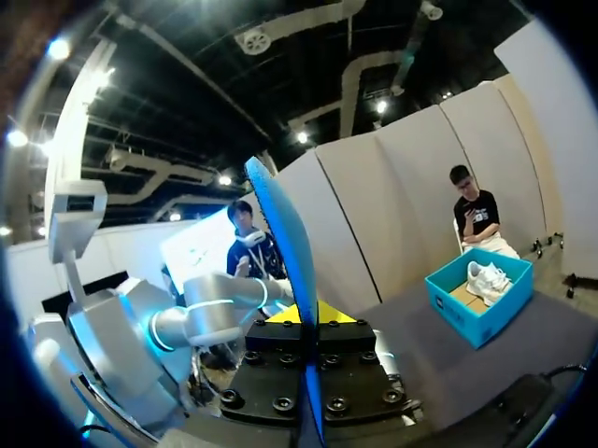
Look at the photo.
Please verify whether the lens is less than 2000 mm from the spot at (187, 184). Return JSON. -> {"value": false}
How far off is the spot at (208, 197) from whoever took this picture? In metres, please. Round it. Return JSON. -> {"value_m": 5.35}
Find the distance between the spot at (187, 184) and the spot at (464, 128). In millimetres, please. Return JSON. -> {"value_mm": 6148}
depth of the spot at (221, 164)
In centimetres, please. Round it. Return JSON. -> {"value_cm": 506}
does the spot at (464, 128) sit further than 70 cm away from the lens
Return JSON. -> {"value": true}
